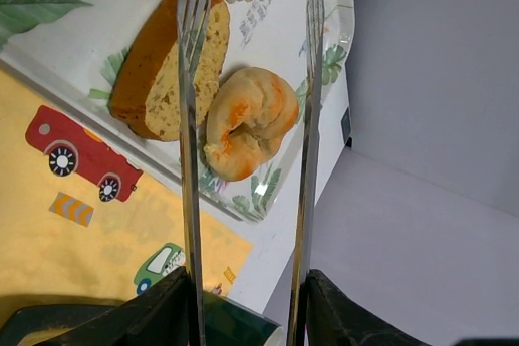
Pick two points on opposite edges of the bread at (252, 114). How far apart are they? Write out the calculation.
Physical size ≈ 10.4 cm
Opposite edges: (216, 173), (276, 76)
Size in the image = √((276 - 216)² + (173 - 76)²) = 114 px
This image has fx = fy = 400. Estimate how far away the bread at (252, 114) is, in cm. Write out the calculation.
Distance = focal length × physical size / size in the image = 400 × 10.4 / 114 = 36.5 cm
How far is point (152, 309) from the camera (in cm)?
10.1
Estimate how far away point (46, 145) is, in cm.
22.5
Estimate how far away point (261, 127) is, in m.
0.364
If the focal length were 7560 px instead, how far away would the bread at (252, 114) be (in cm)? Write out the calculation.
Distance = focal length × physical size / size in the image = 7560 × 10.4 / 114 = 689.7 cm
